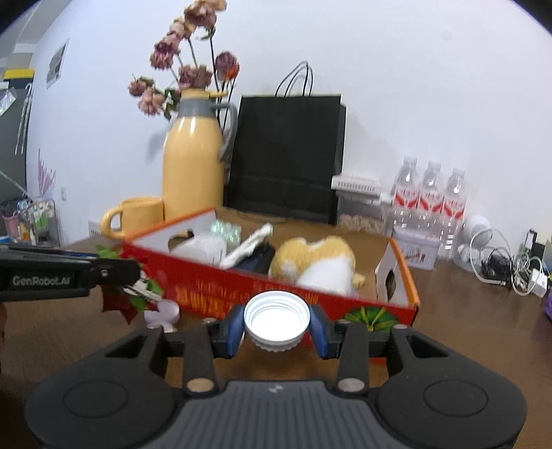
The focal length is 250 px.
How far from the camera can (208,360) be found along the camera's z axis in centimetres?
6.8

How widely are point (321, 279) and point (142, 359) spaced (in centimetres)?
20.0

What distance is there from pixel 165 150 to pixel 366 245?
0.448 metres

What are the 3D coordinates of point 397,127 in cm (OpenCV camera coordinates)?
(29.9, -30.0, 53.2)

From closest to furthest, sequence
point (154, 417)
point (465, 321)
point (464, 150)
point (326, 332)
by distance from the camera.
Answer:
point (154, 417)
point (326, 332)
point (465, 321)
point (464, 150)

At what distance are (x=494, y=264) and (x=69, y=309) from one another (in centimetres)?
82.8

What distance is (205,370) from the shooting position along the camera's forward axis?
6.3 centimetres

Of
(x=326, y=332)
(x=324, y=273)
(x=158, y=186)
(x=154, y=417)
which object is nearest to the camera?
(x=154, y=417)

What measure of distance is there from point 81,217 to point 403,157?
155.0cm

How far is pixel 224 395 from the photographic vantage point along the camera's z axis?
52mm

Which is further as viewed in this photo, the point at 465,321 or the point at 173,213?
the point at 173,213

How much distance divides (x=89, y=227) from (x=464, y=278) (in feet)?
5.236

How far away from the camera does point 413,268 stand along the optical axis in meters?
0.475

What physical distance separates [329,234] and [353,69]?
18.06 inches

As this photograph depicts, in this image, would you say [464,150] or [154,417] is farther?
[464,150]

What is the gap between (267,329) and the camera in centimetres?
13.0

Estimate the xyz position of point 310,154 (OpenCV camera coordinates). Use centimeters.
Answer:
(7.4, -20.4, 52.7)

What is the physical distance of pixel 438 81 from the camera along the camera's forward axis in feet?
1.459

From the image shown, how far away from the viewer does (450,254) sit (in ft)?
1.770

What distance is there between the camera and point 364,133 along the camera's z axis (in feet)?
1.867

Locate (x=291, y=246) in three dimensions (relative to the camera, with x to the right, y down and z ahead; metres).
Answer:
(0.019, -0.003, 0.317)

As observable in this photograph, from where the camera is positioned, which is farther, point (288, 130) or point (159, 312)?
point (288, 130)

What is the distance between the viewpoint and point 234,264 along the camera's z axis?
294 mm
